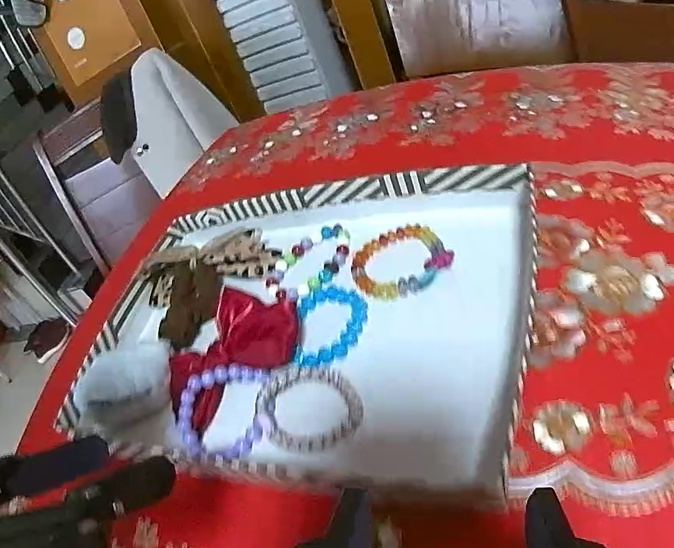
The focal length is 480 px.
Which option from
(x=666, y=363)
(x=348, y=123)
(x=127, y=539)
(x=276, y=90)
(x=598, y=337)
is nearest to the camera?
(x=666, y=363)

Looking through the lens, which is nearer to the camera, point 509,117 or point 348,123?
point 509,117

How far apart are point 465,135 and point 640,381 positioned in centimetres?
30.6

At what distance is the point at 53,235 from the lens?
6.885 ft

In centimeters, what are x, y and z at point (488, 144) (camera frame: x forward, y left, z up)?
(41.4, -13.1, 12.3)

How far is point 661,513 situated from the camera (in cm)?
15.2

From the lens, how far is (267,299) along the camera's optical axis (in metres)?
0.357

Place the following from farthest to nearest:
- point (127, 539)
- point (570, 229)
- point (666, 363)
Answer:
point (570, 229) → point (127, 539) → point (666, 363)

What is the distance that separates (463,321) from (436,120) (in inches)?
11.43

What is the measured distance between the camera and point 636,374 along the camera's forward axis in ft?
0.675

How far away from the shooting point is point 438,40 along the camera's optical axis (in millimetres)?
917

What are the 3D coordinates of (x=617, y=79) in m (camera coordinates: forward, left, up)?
(0.453, -0.298, 0.243)

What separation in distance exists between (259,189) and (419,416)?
34.4cm

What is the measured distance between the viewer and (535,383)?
22.6cm

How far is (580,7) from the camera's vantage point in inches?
27.25

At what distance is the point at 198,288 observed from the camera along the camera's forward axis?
0.377m

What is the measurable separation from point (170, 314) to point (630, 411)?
1.046 ft

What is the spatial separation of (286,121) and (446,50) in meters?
0.477

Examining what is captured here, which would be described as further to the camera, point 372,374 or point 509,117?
point 509,117

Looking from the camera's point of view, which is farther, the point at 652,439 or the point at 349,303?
the point at 349,303

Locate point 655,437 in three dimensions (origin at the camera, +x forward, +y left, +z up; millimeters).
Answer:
(178, -147, -72)

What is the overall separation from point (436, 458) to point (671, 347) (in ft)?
0.461

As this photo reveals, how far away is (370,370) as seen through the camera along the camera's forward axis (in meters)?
0.271
